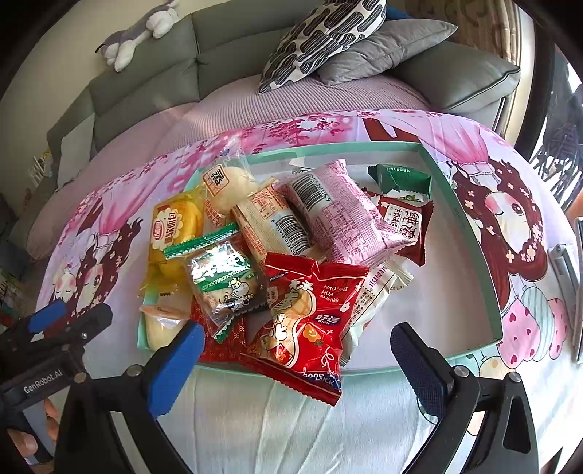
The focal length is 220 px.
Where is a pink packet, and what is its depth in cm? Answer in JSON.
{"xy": [345, 221], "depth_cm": 13.6}
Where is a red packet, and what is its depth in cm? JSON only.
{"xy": [296, 349], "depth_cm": 11.1}
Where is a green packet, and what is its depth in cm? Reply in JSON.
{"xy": [397, 181], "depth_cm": 16.2}
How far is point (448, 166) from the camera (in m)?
0.23
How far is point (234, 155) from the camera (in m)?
0.21
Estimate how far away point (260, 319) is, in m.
0.17
